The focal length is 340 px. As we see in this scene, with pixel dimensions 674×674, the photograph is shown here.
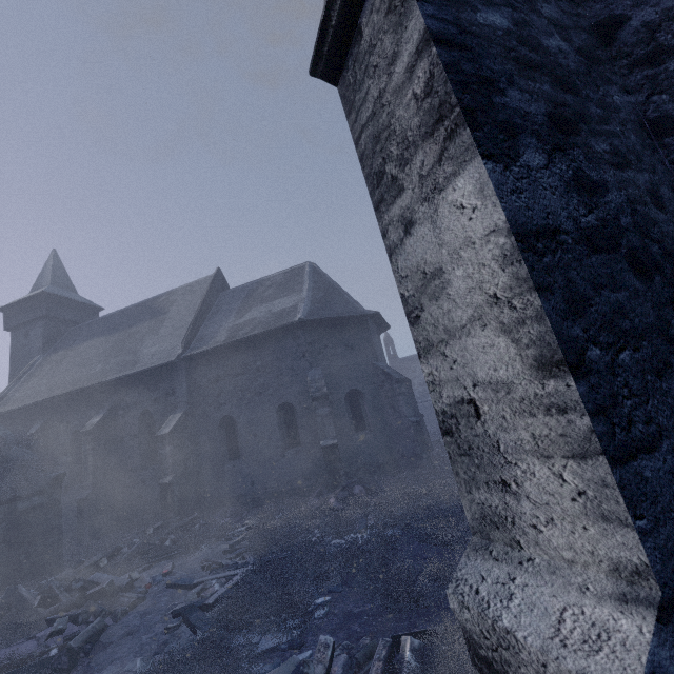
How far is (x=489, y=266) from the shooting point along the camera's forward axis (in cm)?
108

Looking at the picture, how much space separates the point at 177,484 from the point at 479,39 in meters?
15.7

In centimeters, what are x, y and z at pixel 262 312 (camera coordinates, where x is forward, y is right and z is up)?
(1641, -361, 120)

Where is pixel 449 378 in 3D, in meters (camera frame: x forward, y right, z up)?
(1.30, 0.43, -0.16)

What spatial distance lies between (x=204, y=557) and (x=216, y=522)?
3.21 m

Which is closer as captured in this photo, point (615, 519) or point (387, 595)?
point (615, 519)

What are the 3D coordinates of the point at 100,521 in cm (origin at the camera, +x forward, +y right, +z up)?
(1448, -1016, -794)

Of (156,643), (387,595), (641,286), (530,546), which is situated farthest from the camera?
(156,643)

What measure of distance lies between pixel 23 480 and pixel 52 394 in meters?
8.35

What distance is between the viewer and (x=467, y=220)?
1137 millimetres

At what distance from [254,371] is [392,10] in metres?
14.5

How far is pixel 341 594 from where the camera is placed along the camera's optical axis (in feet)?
19.6

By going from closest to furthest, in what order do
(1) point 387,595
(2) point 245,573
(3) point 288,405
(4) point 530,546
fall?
1. (4) point 530,546
2. (1) point 387,595
3. (2) point 245,573
4. (3) point 288,405

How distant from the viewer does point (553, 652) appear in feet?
2.70

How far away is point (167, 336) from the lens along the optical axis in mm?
17547

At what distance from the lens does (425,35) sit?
3.95 ft

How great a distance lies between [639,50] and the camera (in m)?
1.65

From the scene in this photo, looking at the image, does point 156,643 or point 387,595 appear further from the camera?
point 156,643

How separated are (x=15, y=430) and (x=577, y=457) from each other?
2527 centimetres

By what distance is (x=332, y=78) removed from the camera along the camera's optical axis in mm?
1848

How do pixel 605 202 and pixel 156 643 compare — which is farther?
pixel 156 643

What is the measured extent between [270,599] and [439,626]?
3.04 metres

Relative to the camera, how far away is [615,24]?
67.2 inches
